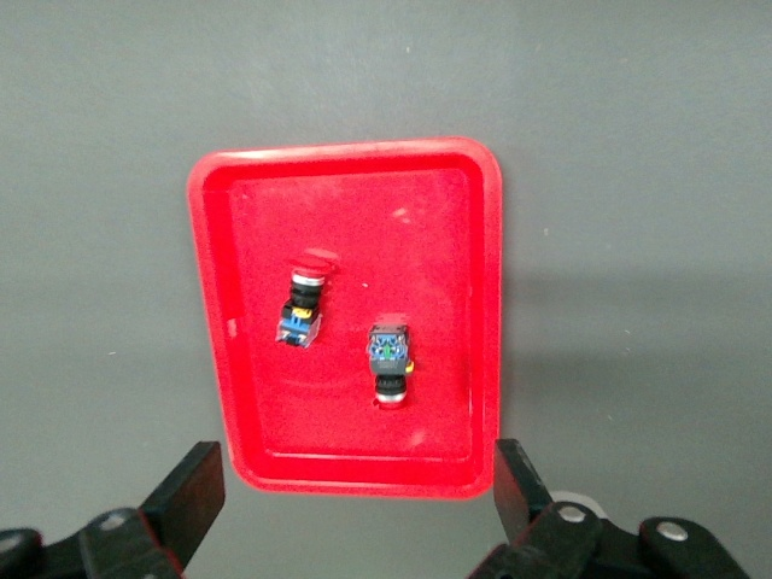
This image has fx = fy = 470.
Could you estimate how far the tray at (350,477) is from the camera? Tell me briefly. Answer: Roughly 47.5 centimetres.
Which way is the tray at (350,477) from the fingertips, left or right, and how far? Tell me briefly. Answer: Maybe 3.0 centimetres left.
